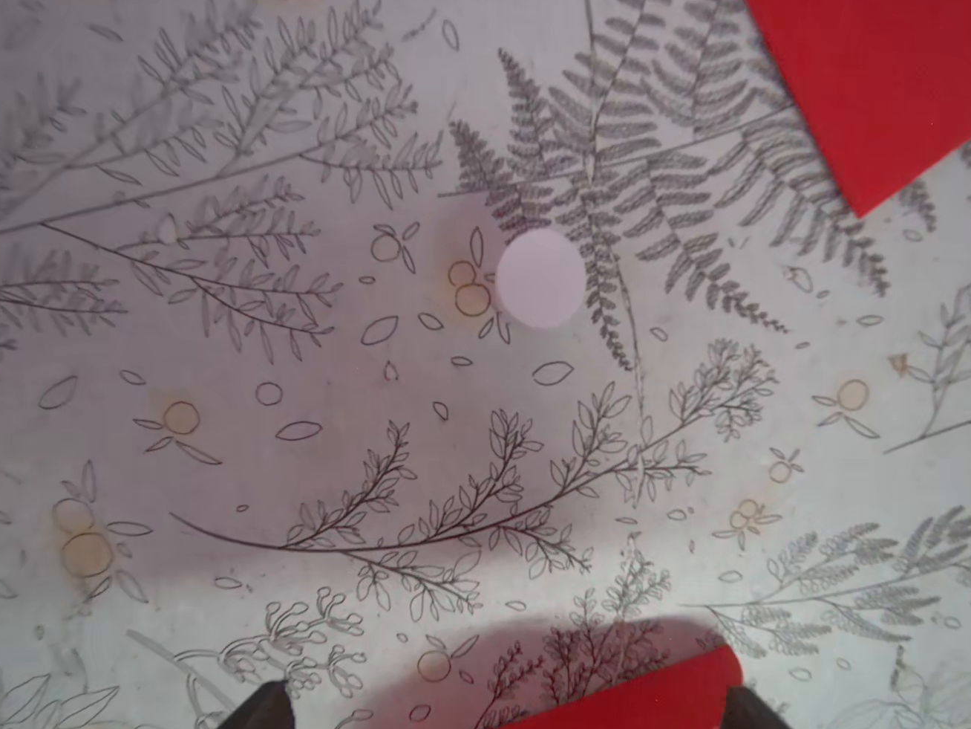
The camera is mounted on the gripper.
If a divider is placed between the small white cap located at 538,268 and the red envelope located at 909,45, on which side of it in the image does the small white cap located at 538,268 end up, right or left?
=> left
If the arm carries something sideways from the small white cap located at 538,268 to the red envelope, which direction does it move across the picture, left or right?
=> right
